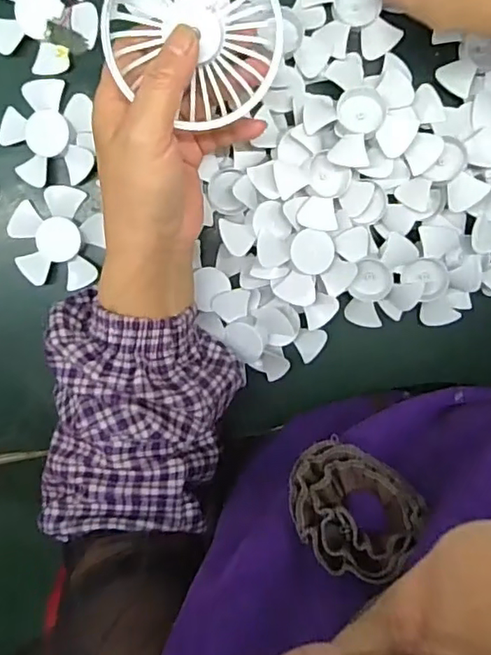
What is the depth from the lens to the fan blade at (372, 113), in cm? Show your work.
Edges: (341, 126), (409, 72)
Actual span parallel to the image plane ≈ 5.8 cm
Apparent span = √((409 − 341)² + (126 − 72)²) = 87 px
Focal length ≈ 560 px
Distance from the camera = focal length × actual span ÷ apparent span = 560 × 5.8 ÷ 87 = 37.3 cm
